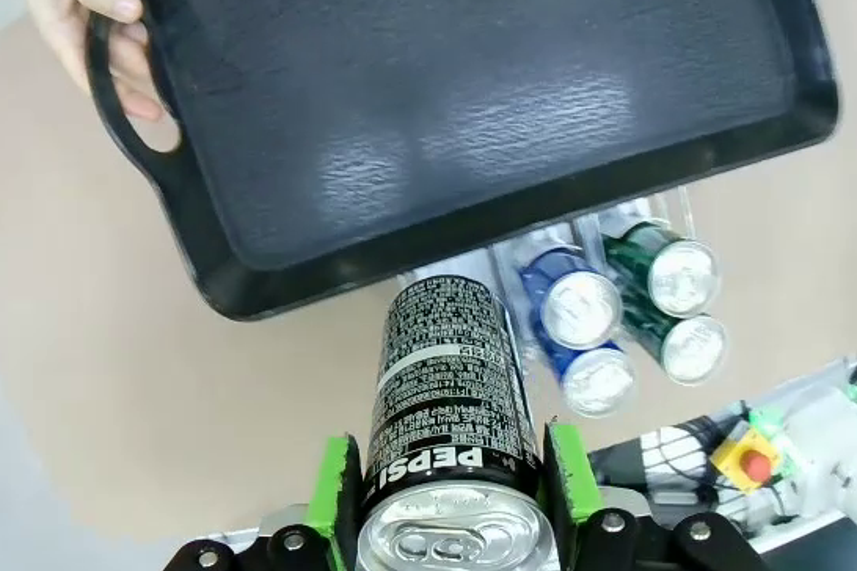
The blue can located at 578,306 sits 35 cm from the camera.
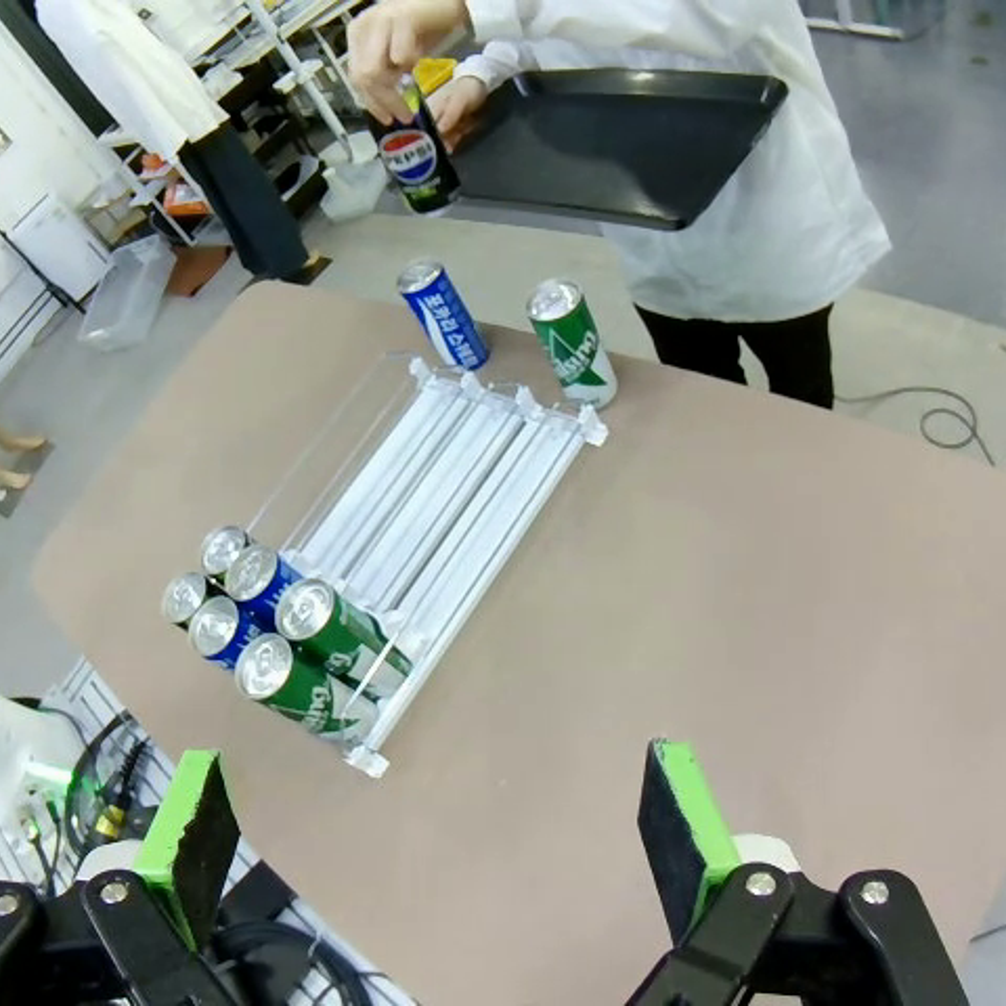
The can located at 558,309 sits 63 cm from the camera.
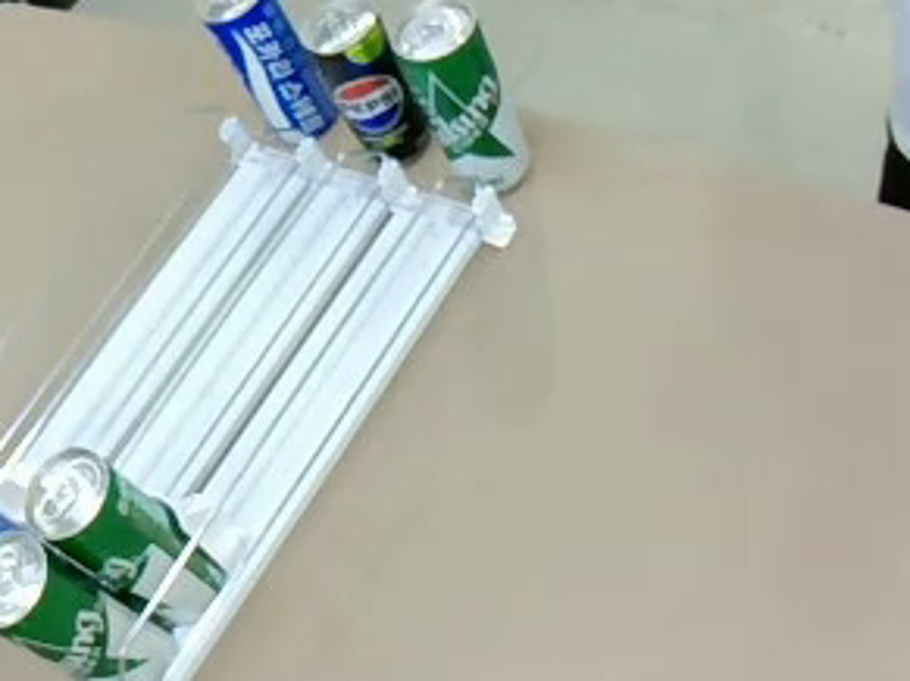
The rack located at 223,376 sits 73 cm from the camera.
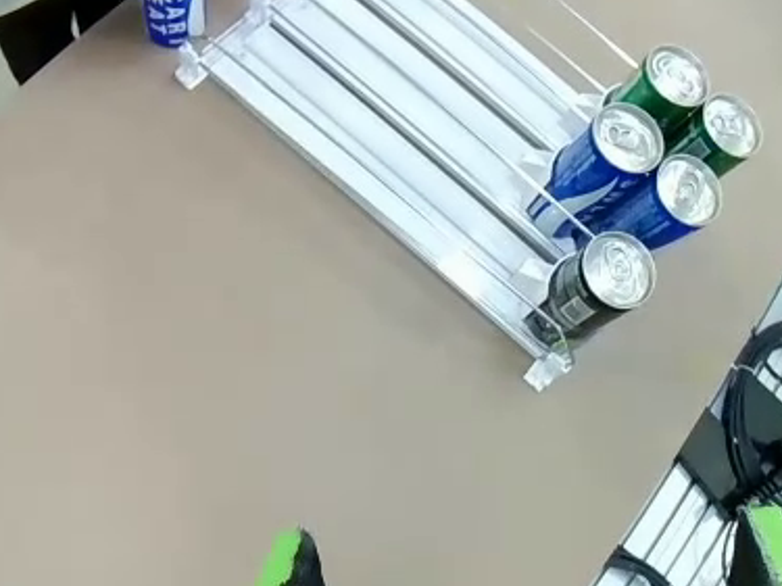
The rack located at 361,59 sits 59 cm from the camera.
